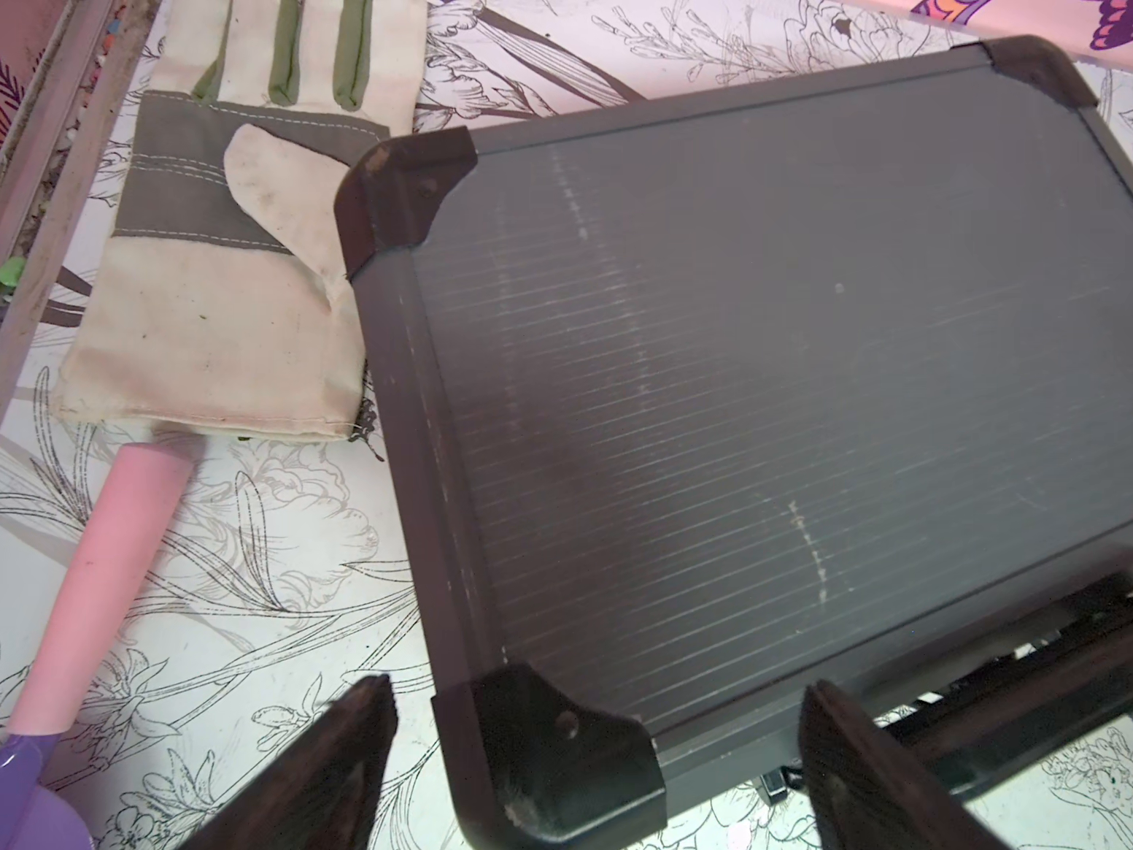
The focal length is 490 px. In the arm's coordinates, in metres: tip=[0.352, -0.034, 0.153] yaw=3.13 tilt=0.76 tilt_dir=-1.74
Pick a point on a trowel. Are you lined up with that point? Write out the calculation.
Trowel: at (113, 545)
Going straight down, the gripper lands at: (577, 668)
Error right in the image ≈ -0.176 m
Error up in the image ≈ 0.034 m
Image right, in the arm's axes = (cos(yaw), sin(yaw)) = (cos(3.13), sin(3.13)) = (-1.000, 0.012)
Image up, in the arm's axes = (-sin(yaw), cos(yaw)) = (-0.012, -1.000)
Move = error right · image right + error up · image up = -0.176 · (-1.000, 0.012) + 0.034 · (-0.012, -1.000) = (0.176, -0.036) m
New position = tip + move = (0.352, -0.034) + (0.176, -0.036) = (0.528, -0.070) m
Length of the move = √(0.176² + (-0.036)²) = 0.180 m
Lined up (within 0.02 m)? 0.180 ≥ 0.02, so no
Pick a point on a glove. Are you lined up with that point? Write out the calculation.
Glove: at (225, 264)
Going straight down, the gripper lands at: (577, 668)
Error right in the image ≈ -0.166 m
Error up in the image ≈ 0.160 m
Image right, in the arm's axes = (cos(yaw), sin(yaw)) = (cos(3.13), sin(3.13)) = (-1.000, 0.012)
Image up, in the arm's axes = (-sin(yaw), cos(yaw)) = (-0.012, -1.000)
Move = error right · image right + error up · image up = -0.166 · (-1.000, 0.012) + 0.160 · (-0.012, -1.000) = (0.164, -0.162) m
New position = tip + move = (0.352, -0.034) + (0.164, -0.162) = (0.516, -0.196) m
Length of the move = √(0.164² + (-0.162)²) = 0.231 m
Lined up (within 0.02 m)? 0.231 ≥ 0.02, so no
